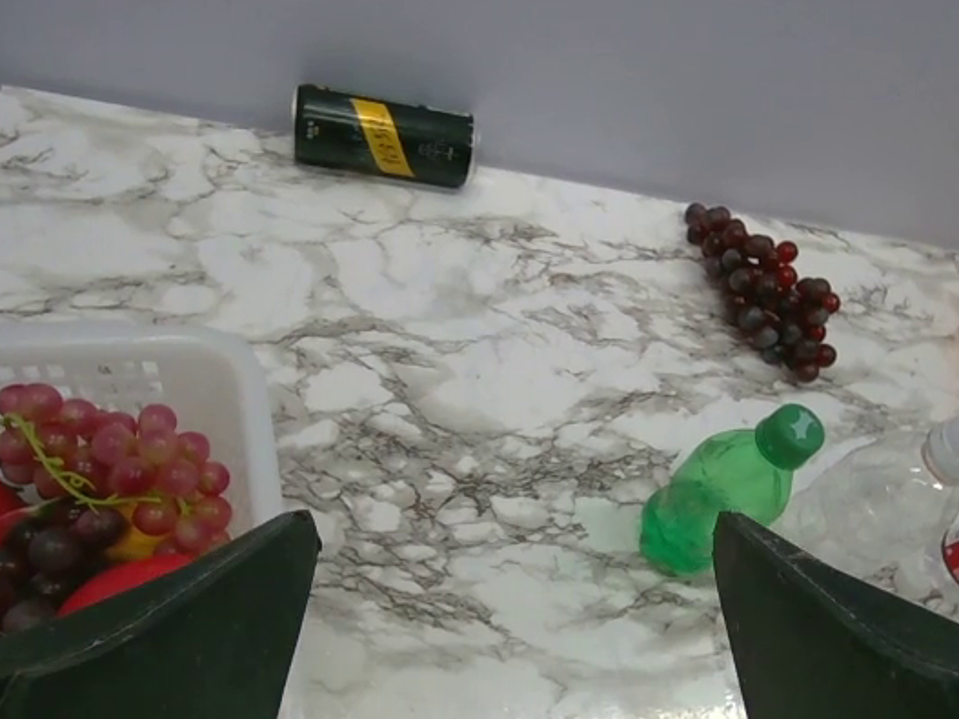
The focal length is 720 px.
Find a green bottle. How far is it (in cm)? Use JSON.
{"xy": [741, 468], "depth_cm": 39.0}
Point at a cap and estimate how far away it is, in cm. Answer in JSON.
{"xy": [788, 435], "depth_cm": 36.4}
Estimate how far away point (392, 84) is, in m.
0.57
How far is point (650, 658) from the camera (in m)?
0.46
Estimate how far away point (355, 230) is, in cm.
56.3
